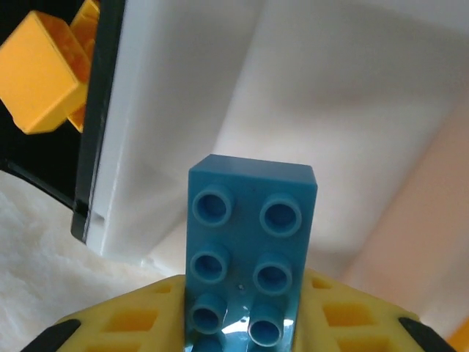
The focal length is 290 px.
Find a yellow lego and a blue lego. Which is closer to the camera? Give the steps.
Yellow lego: pixel (45, 62), depth ≈ 11.4 cm
Blue lego: pixel (250, 216), depth ≈ 7.2 cm
Compare the depths: 7.2 < 11.4
Answer: blue lego
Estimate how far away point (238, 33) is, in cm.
12.9
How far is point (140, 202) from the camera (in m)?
0.12
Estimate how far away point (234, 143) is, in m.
0.16
